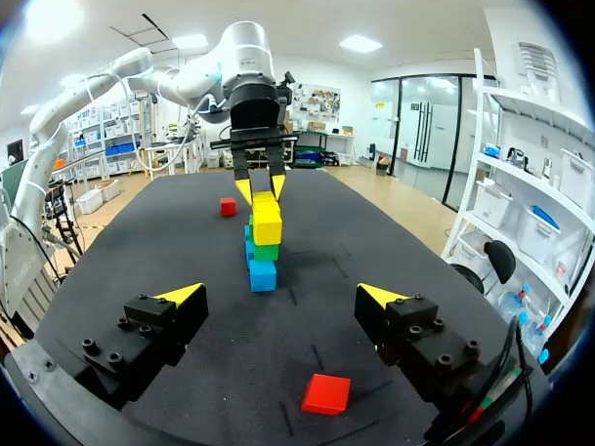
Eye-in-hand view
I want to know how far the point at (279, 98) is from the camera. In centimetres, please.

216.1 cm

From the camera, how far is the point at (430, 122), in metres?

2.909 m

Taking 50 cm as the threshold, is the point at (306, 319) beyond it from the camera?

no

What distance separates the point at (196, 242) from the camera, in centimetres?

32.4 cm

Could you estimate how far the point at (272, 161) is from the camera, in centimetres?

29.6 cm

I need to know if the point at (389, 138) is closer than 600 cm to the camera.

yes

